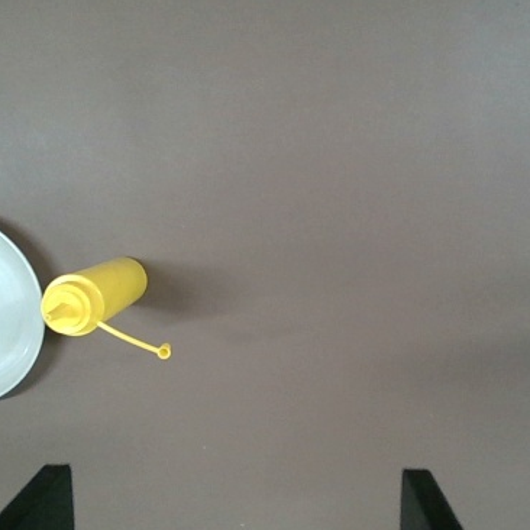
Input: Need to know: does aligning with the yellow squeeze bottle at pixel (x=80, y=300) require a leftward move of the jaws? Answer yes or no.
Output: Yes.
Input: If the gripper moves 60 cm in the direction it points, is it still short of the yellow squeeze bottle at pixel (x=80, y=300), or not? Answer yes or no.
Output: No.
